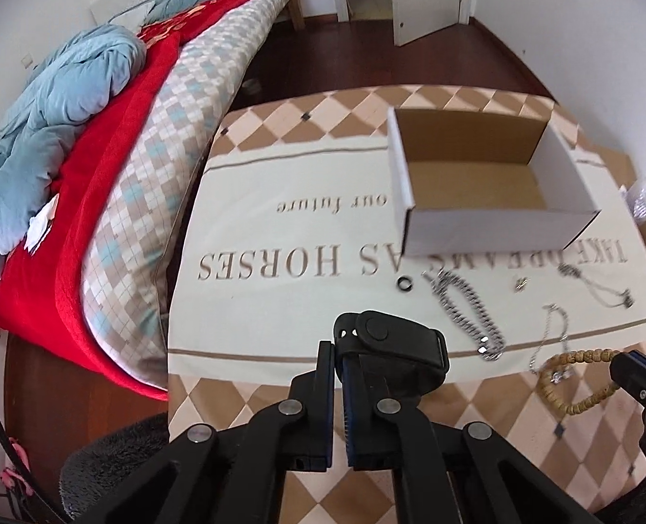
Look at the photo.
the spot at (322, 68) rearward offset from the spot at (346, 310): 98 cm
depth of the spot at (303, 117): 36 cm
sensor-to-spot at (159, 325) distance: 32 cm
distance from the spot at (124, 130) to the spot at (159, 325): 33 cm
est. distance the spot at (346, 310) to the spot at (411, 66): 139 cm
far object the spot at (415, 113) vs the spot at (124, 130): the spot at (124, 130)
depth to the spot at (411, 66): 113 cm
